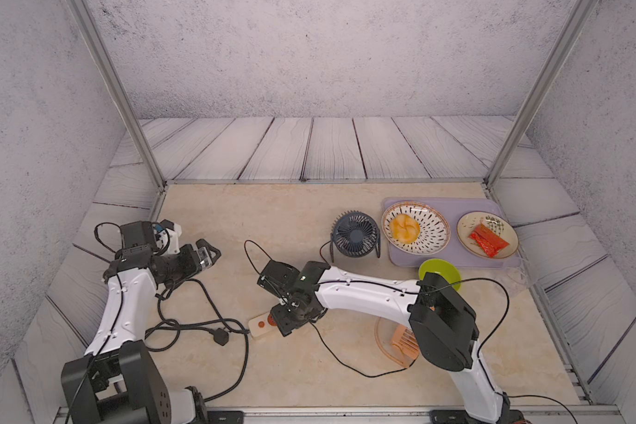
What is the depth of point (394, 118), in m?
1.079
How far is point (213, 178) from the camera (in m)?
1.274
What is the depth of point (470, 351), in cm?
54.7
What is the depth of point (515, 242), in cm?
102.3
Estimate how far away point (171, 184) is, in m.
1.258
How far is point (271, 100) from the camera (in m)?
1.038
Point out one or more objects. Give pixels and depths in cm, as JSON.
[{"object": "dark grey desk fan", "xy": [364, 224], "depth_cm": 97.0}, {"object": "lilac plastic tray", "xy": [455, 209], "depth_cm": 112.0}, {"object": "beige plate with leaf pattern", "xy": [488, 234], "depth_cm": 106.0}, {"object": "knotted bread roll", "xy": [405, 229], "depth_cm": 104.9}, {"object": "red snack packet", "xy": [481, 237], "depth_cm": 104.2}]
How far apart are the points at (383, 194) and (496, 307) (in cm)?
47.9
